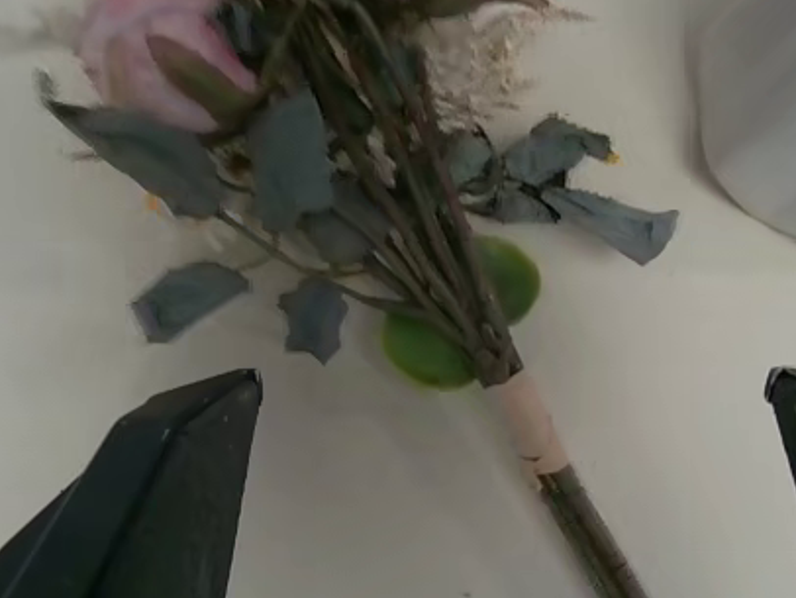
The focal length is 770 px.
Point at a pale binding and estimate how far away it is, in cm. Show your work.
Pixel: (530, 424)
Edge pixels: (508, 380), (552, 472)
Apparent size = sqrt((552 - 508)**2 + (472 - 380)**2) = 102 px
Actual size ~ 2.5 cm
Depth = focal length * actual size / apparent size = 770 * 2.5 / 102 = 18.9 cm
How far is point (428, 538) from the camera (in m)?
0.184
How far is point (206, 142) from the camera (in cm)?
16.7
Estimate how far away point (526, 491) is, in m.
0.189
